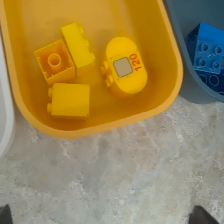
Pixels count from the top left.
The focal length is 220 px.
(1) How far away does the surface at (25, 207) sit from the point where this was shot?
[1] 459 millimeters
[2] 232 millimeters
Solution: [2]
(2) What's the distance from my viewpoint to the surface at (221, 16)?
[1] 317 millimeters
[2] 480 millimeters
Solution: [1]
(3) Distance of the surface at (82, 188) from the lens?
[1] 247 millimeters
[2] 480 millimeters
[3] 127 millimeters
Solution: [1]
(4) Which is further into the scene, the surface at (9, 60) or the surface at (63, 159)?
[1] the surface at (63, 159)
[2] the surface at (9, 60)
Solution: [1]
